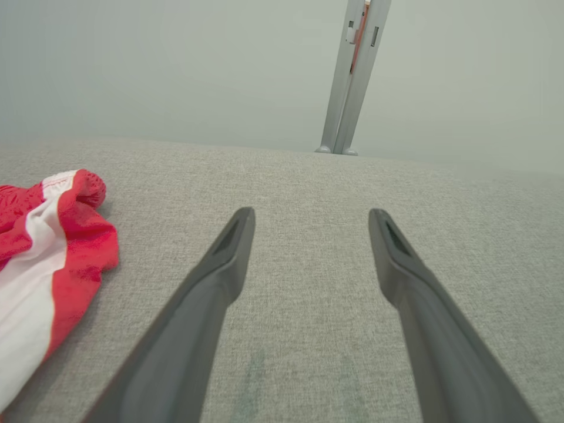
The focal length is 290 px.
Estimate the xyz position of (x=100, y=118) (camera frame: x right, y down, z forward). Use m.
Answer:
(-0.384, -0.197, 0.617)

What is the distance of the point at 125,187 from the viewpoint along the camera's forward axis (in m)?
0.261

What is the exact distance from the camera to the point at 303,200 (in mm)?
269

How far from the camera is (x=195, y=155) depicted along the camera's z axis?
1.072 feet

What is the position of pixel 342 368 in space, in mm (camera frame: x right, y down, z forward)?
(33, 86, 155)

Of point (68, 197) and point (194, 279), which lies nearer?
point (194, 279)

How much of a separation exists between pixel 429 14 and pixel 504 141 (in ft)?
1.282

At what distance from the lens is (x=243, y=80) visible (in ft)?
1.891

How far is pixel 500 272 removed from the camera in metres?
0.218

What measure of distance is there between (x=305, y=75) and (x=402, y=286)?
1.910 ft

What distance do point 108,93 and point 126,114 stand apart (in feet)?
0.157

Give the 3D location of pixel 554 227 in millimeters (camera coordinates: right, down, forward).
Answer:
(292, 17, 279)

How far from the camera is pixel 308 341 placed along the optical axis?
0.165m

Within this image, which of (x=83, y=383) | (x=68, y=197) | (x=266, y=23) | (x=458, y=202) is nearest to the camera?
(x=83, y=383)

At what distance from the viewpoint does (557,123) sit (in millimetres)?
648

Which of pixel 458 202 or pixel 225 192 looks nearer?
pixel 225 192

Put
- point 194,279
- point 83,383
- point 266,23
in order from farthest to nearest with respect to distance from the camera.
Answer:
point 266,23 > point 83,383 > point 194,279

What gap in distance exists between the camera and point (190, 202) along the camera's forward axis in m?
0.251

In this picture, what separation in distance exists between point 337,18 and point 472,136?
43.8cm

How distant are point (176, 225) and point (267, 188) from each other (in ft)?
0.299

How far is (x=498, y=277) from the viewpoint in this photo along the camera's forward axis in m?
0.213

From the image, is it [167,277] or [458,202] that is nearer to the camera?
[167,277]

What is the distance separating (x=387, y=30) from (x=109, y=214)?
1.879 feet
